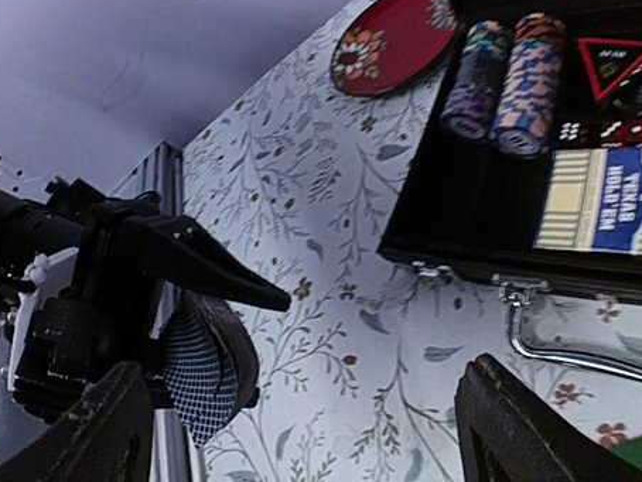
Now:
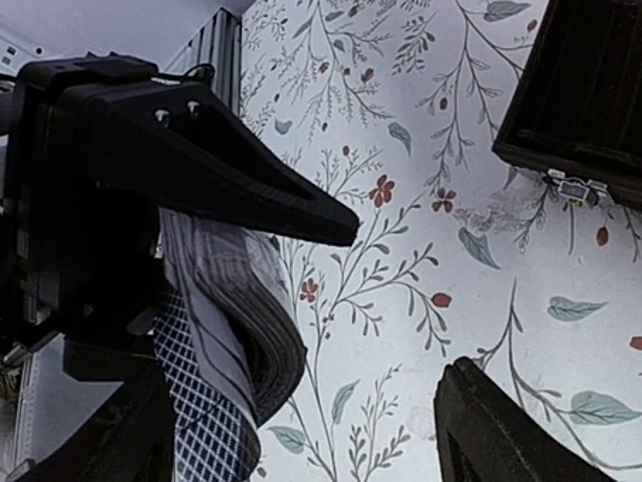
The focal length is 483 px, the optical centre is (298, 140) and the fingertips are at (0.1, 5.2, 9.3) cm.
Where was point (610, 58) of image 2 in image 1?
[461, 183]
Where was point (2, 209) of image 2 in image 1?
[71, 293]
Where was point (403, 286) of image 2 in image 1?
[322, 354]
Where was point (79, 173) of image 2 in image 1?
[133, 267]
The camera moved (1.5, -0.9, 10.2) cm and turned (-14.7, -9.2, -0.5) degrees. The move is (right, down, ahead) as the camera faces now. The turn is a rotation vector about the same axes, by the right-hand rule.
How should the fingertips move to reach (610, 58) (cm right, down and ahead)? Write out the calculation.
In image 1: (461, 183)
Lens distortion: too large to triangulate
Depth by eye: about 19.9 cm
Right of the camera: about 15.2 cm
Down from the camera: about -4.0 cm
Offset = (right, down, depth) - fingertips = (15.2, -4.0, 19.9) - (0.1, 5.2, 9.3) = (15.1, -9.2, 10.6) cm
Is that point where the fingertips would close? no
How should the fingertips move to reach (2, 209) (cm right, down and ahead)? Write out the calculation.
In image 1: (71, 293)
Lens distortion: noticeable, but triangulation still works here
Corrected for the turn = (71, 293) rotated by (14.7, 9.2, 0.5) degrees = (167, 158)
Parallax in x = 167 - 2 = 165 px
Pixels from centre = 167 - 298 = -131 px
Depth = (focal length * move right - pixels from centre * move ahead) / parallax = (483 * 1.5 - (-131) * 10.2) / 165 = (724.5 - (-1336.2)) / 165 = 2060.7 / 165 = 12.5 cm
Right of the camera: about -8.9 cm
Down from the camera: about 2.1 cm
Offset = (right, down, depth) - fingertips = (-8.9, 2.1, 12.5) - (0.1, 5.2, 9.3) = (-9.0, -3.1, 3.2) cm
Is that point where the fingertips would close? no
